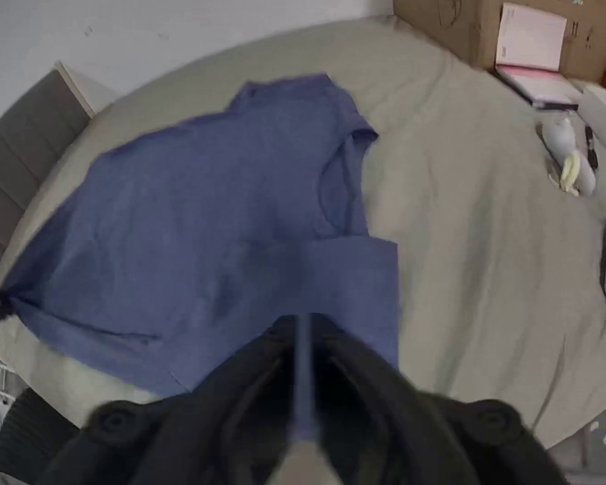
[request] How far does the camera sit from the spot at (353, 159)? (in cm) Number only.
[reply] 29.2
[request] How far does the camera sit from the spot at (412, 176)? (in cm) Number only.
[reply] 26.7
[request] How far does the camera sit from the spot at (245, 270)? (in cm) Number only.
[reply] 24.8
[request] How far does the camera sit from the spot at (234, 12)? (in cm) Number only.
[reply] 67.8
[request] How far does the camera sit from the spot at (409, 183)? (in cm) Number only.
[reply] 26.4
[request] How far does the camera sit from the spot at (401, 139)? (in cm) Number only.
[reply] 30.2
